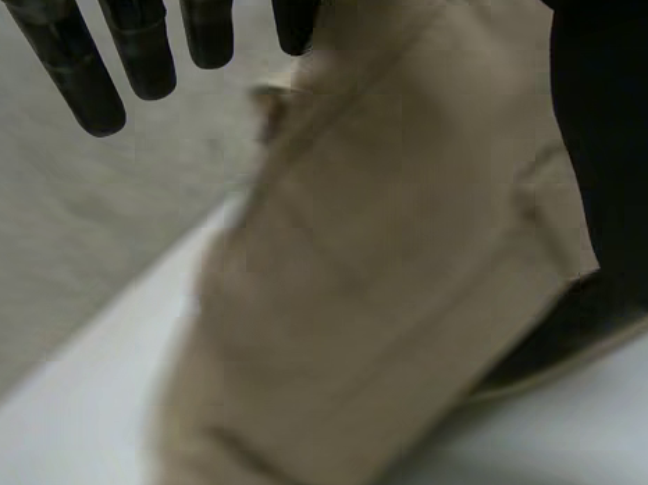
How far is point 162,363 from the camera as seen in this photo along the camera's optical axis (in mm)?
424

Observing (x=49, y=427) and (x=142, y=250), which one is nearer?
(x=49, y=427)

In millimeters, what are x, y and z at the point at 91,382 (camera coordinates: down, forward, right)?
(126, 482, -209)

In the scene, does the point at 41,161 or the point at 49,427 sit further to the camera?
the point at 41,161

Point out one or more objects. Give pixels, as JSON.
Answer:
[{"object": "beige cloth", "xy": [397, 263]}]

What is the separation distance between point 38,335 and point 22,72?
0.994ft

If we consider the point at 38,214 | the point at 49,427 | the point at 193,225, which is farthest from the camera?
the point at 193,225

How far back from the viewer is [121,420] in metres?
0.385

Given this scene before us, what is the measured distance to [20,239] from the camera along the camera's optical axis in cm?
61.4

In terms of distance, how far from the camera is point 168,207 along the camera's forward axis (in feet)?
2.345

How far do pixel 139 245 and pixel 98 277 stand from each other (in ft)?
0.212

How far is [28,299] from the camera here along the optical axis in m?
0.620

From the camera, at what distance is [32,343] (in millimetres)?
622

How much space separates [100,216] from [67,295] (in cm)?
10.3

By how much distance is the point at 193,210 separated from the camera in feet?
2.410

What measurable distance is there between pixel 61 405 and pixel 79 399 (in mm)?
30

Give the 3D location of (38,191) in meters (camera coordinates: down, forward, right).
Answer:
(-0.060, 0.626, -0.332)

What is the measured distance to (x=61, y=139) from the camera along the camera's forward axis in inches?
25.20
